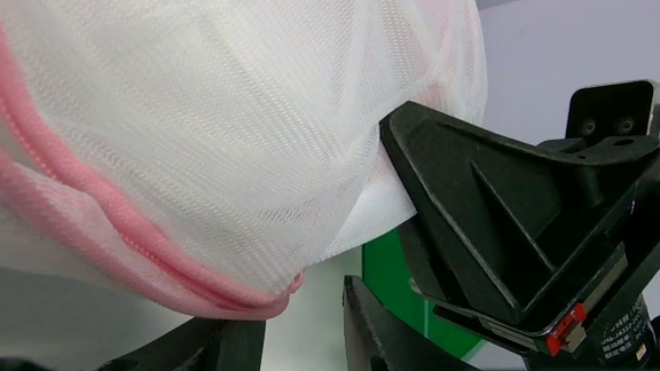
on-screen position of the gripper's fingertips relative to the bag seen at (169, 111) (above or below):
below
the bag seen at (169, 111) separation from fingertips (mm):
78
